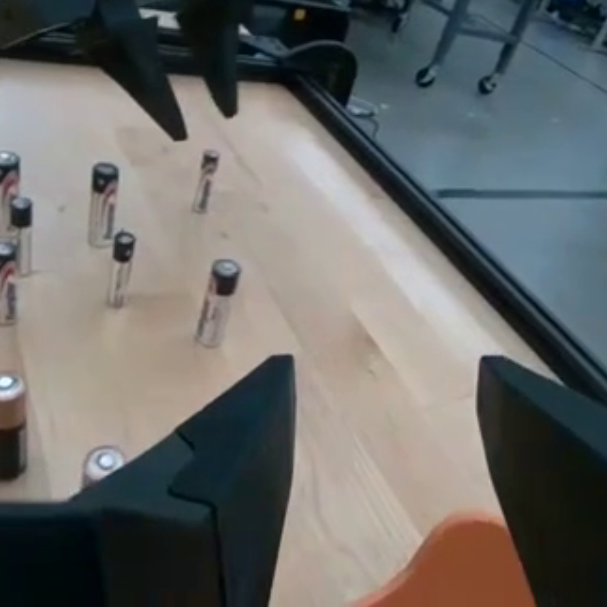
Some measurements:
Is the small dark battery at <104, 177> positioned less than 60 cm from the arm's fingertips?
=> yes
